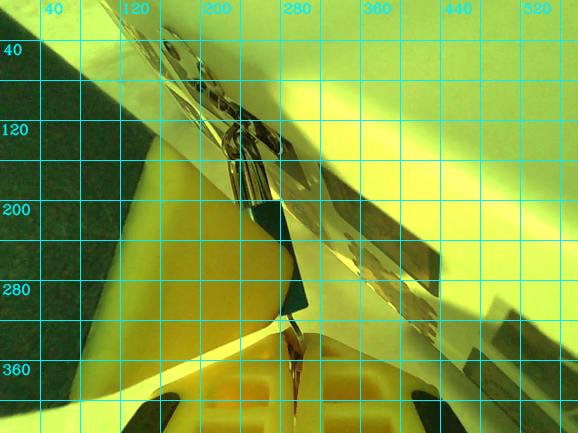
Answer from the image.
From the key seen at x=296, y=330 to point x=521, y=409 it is 51 millimeters.
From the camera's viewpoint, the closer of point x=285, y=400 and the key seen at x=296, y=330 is point x=285, y=400.
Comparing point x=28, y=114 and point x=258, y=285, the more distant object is point x=258, y=285.
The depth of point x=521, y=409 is 75 millimeters.
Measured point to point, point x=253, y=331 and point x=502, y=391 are 56 millimeters apart.
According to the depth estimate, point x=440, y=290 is 65 millimeters from the camera.
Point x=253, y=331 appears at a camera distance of 68 millimeters.
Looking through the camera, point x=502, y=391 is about 77 millimeters away.
